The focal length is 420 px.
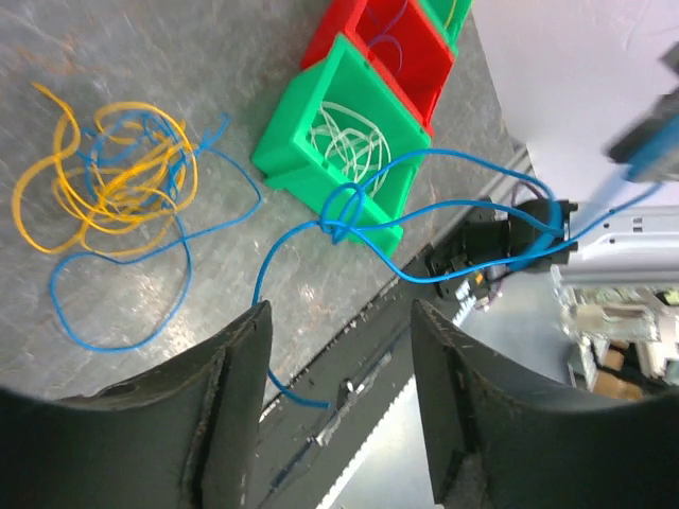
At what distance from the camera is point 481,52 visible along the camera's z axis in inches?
27.18

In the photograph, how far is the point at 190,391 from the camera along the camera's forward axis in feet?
0.24

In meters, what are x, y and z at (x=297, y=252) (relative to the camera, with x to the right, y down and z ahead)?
(-0.046, -0.003, 0.398)

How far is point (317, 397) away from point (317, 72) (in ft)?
0.96

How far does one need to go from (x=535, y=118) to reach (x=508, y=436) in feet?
2.65

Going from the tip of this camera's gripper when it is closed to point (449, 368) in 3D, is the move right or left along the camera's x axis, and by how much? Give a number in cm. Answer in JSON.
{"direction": "right", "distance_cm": 2.6}

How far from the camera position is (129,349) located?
0.950 feet

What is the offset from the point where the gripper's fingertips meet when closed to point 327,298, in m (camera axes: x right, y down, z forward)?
(-0.017, 0.024, 0.270)

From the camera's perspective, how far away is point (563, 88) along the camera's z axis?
0.70 metres

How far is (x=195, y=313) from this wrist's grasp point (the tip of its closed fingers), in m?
0.21

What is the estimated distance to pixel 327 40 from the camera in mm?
382

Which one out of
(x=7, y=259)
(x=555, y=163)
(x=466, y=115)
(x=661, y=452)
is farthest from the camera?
(x=555, y=163)

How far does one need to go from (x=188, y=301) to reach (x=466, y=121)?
0.50 meters

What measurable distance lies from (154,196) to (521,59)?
2.195 ft

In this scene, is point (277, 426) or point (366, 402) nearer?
point (277, 426)

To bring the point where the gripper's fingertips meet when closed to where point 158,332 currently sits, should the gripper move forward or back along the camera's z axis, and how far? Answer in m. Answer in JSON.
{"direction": "forward", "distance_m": 0.155}

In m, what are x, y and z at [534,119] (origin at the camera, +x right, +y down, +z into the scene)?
(0.342, -0.248, 0.751)

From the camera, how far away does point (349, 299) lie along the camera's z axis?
0.44 meters

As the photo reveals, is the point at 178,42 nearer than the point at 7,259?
No

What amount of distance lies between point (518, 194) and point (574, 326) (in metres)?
0.33

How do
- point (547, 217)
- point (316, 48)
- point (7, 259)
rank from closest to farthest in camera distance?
1. point (7, 259)
2. point (316, 48)
3. point (547, 217)

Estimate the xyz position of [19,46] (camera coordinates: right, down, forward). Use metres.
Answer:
(-0.204, -0.131, 0.258)

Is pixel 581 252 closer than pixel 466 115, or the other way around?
pixel 581 252

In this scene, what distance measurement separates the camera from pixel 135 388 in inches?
2.88

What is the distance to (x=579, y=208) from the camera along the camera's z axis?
0.48 m

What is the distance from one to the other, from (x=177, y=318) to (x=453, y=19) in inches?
19.83

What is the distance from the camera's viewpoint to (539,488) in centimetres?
5.7
